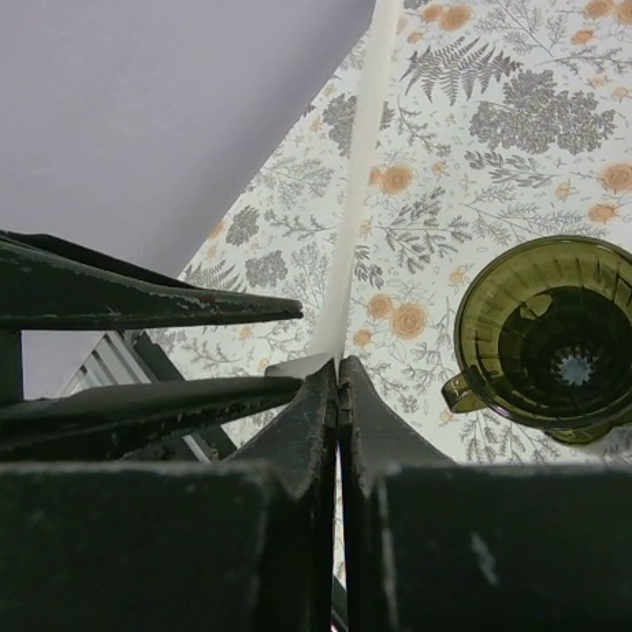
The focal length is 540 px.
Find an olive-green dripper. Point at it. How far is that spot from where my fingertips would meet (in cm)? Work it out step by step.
Where the fingertips would meet: at (337, 369), depth ≈ 14.9 cm
Olive-green dripper: at (564, 324), depth ≈ 32.8 cm
Forward = object depth - fingertip depth = 32.8 - 14.9 = 17.9 cm
Right of the fingertips ≈ 13.7 cm
Down from the fingertips ≈ -0.6 cm
Distance = √(forward² + right² + down²) = √(17.9² + 13.7² + (-0.6)²) = 22.5 cm
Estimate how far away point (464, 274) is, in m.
0.544
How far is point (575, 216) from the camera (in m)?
0.508
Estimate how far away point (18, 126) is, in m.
0.598
